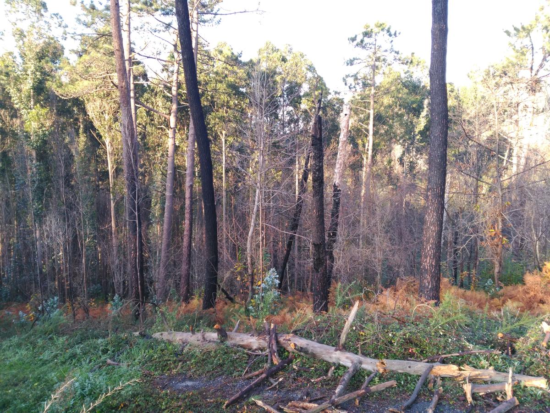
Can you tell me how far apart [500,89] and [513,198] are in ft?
21.9

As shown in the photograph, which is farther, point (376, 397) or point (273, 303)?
point (273, 303)

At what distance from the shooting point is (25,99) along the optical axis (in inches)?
855

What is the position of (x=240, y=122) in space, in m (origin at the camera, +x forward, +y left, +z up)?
(19.27, 1.76, 4.25)

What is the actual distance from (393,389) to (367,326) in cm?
118

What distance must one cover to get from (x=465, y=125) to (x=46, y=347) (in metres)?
16.5

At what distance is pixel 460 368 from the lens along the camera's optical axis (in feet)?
14.8

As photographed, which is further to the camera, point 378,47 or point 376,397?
point 378,47

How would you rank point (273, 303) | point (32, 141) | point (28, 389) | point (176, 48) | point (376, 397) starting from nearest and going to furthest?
point (376, 397)
point (28, 389)
point (273, 303)
point (176, 48)
point (32, 141)

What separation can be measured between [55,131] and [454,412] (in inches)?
928

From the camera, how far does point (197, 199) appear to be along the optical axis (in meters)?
25.9

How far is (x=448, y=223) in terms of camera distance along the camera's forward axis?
2156 centimetres

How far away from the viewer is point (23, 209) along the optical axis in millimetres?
22422

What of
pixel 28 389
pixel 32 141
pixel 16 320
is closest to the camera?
pixel 28 389

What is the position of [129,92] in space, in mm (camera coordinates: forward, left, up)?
(12117, 4664, 3654)

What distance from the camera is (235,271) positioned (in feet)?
45.3

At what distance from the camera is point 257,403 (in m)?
4.41

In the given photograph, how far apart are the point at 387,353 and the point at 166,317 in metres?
4.62

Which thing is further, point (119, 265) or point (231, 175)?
point (231, 175)

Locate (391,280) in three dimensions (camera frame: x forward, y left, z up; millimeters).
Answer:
(20359, -6238, -3974)

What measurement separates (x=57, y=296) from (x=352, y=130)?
21283 millimetres

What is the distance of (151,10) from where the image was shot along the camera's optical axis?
1661cm

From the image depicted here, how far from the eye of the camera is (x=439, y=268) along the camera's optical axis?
8578 millimetres
